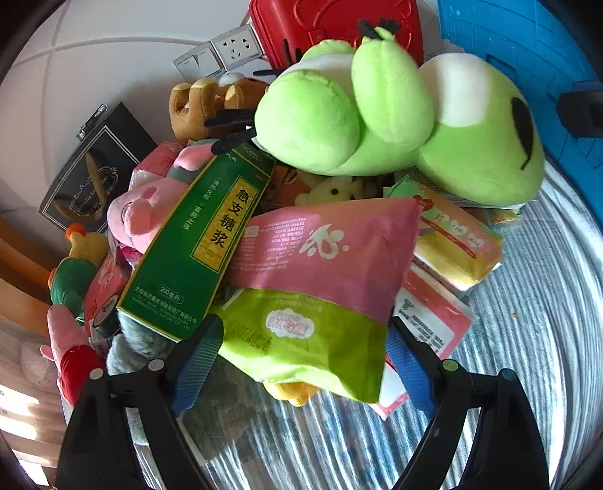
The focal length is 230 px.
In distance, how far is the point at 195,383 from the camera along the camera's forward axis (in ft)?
0.25

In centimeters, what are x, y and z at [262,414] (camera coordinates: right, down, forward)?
(-3.9, 16.0, 19.1)

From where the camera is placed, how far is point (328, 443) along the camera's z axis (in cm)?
16.2

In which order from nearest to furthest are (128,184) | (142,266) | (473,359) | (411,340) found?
(411,340) < (142,266) < (473,359) < (128,184)

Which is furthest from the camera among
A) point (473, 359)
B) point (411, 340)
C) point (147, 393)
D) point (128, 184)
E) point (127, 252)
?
point (128, 184)

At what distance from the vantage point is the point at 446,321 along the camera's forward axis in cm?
12.8

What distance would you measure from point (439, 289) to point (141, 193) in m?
0.25

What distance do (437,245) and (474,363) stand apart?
0.13 m

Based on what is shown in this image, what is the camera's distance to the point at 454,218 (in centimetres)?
12.9

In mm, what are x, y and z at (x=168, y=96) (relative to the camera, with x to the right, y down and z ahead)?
(-265, -315, 324)

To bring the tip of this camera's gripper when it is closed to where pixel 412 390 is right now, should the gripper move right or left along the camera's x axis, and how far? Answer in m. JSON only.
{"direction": "right", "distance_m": 0.044}

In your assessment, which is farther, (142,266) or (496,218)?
(496,218)

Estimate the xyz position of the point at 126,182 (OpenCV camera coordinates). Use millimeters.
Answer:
(-333, -137, 331)

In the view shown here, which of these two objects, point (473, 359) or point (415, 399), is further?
point (473, 359)

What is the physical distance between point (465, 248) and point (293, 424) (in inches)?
8.23

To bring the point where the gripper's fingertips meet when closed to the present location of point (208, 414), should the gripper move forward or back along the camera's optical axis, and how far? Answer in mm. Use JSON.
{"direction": "forward", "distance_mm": 68}

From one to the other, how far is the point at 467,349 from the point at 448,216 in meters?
0.13

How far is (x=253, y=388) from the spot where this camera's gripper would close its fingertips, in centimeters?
13.4

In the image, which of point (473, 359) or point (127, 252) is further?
point (127, 252)

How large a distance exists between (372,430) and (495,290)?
0.18 meters

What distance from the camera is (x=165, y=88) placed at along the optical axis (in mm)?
308

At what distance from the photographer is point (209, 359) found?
3.59 inches

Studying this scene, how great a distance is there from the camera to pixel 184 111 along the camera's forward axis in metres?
0.22

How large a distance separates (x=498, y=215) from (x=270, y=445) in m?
0.33

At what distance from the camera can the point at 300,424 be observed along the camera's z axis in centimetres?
17.7

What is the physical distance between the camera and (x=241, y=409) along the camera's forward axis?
0.643 feet

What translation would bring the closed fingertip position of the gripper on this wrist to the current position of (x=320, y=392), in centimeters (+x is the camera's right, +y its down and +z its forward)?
(1.8, 9.2, 5.6)
